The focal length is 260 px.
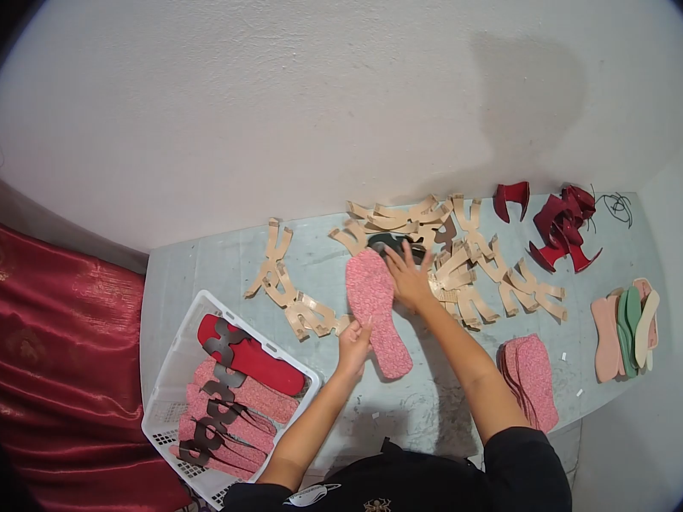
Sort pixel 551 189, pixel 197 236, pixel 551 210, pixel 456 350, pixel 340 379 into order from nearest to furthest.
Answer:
pixel 456 350 < pixel 340 379 < pixel 551 210 < pixel 551 189 < pixel 197 236

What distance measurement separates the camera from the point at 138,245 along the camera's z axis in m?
0.77

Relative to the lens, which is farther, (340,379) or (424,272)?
(424,272)

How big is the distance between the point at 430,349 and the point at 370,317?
8.13 inches

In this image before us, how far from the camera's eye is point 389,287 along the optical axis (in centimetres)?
47.8

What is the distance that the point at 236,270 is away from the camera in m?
0.73

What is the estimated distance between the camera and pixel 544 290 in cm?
53.3

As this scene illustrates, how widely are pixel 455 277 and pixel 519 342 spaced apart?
0.23 m

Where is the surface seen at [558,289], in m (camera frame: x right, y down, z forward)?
(0.560, 0.088, 0.508)

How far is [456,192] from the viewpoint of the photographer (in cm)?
62.4

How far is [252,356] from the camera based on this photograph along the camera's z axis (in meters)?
0.49

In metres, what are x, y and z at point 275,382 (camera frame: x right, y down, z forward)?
(-0.132, 0.245, 0.461)

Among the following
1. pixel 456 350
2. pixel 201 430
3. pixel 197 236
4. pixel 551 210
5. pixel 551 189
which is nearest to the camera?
pixel 456 350

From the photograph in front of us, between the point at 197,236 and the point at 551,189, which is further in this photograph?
the point at 197,236

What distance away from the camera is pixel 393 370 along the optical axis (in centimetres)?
45.3

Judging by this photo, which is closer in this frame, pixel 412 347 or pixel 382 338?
pixel 382 338

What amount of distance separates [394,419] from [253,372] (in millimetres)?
333

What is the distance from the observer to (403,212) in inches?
26.53

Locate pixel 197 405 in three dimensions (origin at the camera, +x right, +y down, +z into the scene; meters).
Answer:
(-0.346, 0.349, 0.479)

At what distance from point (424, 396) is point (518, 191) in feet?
1.93

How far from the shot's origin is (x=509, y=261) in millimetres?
581

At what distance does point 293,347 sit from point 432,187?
530 millimetres

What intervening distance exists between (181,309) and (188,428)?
1.260 feet
